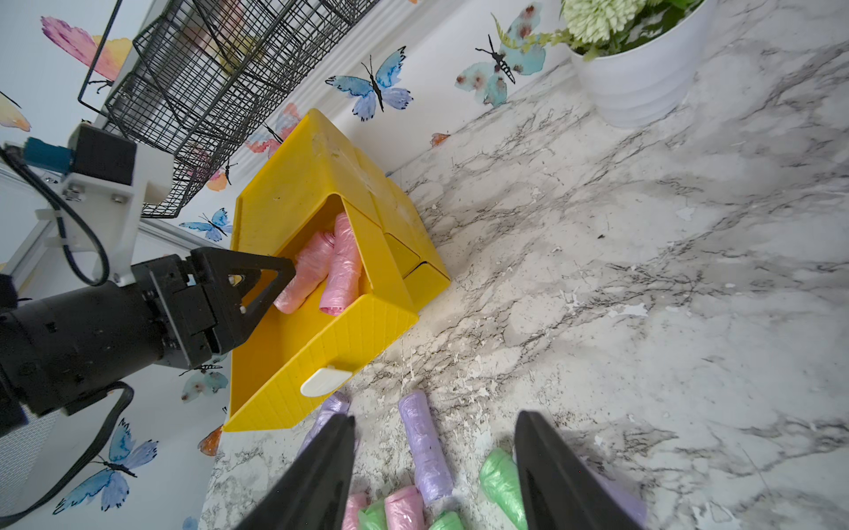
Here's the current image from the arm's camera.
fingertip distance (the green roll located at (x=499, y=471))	24.2 centimeters.
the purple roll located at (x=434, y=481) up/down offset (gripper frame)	Down 24.7 centimeters.
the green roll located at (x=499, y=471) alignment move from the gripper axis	Right 6.8 centimeters; down 20.5 centimeters.
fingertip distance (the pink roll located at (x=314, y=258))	27.1 centimeters.
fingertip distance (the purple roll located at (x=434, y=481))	27.6 centimeters.
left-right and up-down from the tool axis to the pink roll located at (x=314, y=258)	Left 12.7 centimeters; down 5.5 centimeters.
